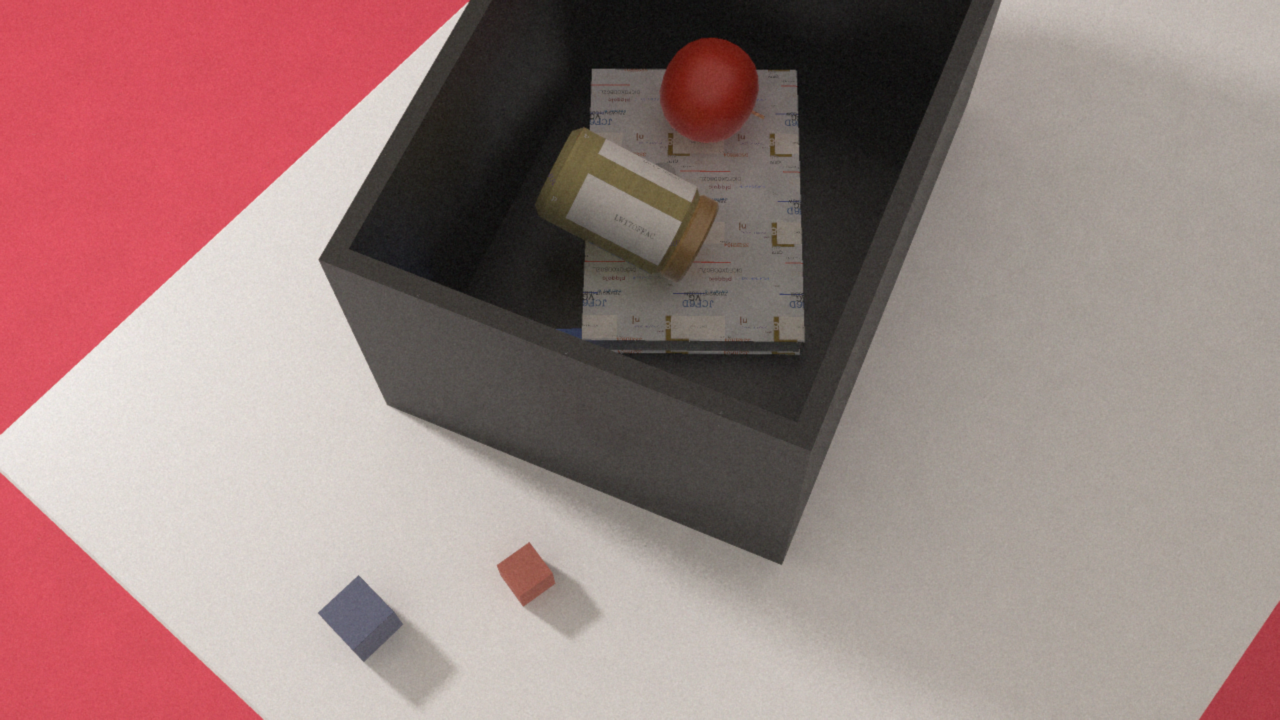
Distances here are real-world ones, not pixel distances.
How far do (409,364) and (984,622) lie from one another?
0.413 meters

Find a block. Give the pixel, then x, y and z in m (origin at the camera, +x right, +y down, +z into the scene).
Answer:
[526,574], at (-0.074, 0.141, 0.947)

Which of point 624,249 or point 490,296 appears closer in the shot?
point 624,249

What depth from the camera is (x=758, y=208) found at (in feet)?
3.462

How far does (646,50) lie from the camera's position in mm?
1142

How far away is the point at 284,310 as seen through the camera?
3.472ft

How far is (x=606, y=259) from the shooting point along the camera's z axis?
1041mm

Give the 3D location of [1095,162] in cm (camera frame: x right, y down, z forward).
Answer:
(34.6, -15.0, 109.6)

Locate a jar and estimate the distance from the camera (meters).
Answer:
(626, 205), 0.971 meters

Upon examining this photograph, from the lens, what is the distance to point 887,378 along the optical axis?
1.027m

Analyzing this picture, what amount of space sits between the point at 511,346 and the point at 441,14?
1.289 metres

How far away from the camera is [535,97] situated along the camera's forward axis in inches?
41.26

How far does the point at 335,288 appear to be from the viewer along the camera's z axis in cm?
85.6

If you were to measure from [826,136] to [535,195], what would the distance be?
0.227 m

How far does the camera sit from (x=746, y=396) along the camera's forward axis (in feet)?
3.348

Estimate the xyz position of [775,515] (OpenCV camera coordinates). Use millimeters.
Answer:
(83, 96, 888)

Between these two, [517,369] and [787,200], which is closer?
[517,369]

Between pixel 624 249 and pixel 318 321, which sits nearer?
pixel 624 249

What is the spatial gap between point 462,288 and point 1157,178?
0.528 m
